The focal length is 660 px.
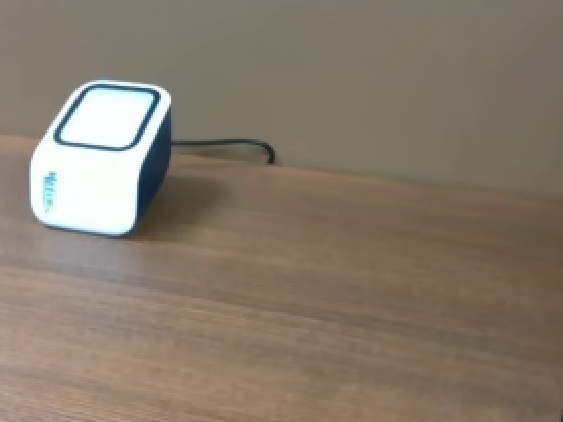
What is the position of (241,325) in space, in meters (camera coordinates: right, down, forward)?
(-0.026, 0.071, 0.418)

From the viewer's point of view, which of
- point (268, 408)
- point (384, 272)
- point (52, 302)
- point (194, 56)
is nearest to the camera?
point (268, 408)

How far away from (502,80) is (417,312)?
24.3cm

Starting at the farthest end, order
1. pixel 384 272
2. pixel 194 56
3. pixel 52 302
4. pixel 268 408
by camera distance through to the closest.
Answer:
pixel 194 56, pixel 384 272, pixel 52 302, pixel 268 408

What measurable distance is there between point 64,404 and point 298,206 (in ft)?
0.896

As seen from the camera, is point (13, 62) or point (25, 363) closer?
point (25, 363)

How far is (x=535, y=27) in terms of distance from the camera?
54.9cm

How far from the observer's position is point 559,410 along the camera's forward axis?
37.0 cm

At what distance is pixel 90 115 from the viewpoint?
522mm

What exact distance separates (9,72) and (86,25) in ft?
0.343

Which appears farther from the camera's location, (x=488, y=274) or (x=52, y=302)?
(x=488, y=274)

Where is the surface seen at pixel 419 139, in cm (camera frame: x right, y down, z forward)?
(12.4, -6.6, 60.9)

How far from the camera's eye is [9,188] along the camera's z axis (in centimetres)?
56.8

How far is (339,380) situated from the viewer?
381 mm

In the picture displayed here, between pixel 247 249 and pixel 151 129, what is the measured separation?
0.121 metres

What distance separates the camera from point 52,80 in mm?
644

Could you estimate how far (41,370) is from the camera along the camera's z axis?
371mm

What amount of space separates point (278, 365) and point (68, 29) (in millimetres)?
405

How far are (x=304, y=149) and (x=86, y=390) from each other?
0.341 meters

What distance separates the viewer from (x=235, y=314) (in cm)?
42.9

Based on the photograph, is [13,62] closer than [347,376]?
No

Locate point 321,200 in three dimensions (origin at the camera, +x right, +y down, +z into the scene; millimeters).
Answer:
(33, -10, 579)

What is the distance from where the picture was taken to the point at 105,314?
418 mm
